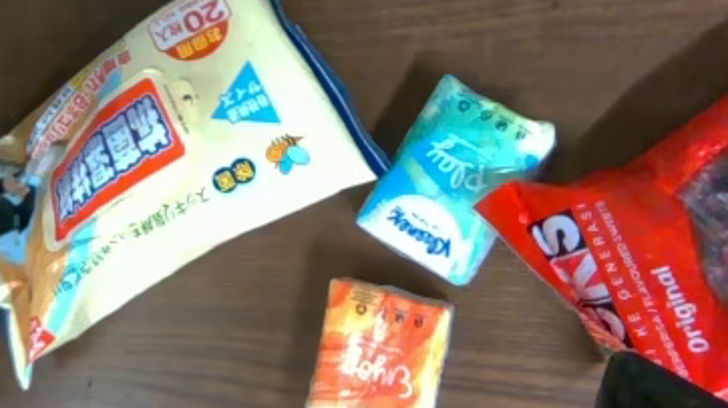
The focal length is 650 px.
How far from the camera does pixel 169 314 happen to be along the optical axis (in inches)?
12.99

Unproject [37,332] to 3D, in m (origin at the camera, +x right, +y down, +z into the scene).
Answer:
(-0.165, 0.065, 0.317)

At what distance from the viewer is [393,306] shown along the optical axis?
0.278 m

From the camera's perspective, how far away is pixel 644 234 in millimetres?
248

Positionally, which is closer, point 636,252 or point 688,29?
point 636,252

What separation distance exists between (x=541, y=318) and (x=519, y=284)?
0.016 metres

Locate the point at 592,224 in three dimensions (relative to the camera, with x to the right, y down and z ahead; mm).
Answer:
(81, 6, 249)

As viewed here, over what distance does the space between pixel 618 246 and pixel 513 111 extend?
79 millimetres

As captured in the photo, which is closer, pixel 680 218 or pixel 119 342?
pixel 680 218

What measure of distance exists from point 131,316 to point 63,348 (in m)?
0.046

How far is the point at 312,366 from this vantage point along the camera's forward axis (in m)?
0.313

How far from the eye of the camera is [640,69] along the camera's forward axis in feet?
0.943

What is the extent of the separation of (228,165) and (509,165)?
123mm

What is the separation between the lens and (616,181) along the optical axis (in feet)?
0.843

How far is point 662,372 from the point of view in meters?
0.091

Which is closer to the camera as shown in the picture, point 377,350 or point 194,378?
point 377,350

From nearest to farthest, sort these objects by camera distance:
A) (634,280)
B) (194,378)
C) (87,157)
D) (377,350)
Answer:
1. (634,280)
2. (377,350)
3. (87,157)
4. (194,378)

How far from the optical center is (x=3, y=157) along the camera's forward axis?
0.343m

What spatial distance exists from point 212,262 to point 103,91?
10.2 cm

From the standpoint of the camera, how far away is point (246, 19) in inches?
11.69

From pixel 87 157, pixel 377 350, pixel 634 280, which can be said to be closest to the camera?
pixel 634 280

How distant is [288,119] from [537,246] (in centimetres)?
11.7

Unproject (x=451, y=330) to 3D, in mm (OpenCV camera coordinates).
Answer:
(37, 55, 301)
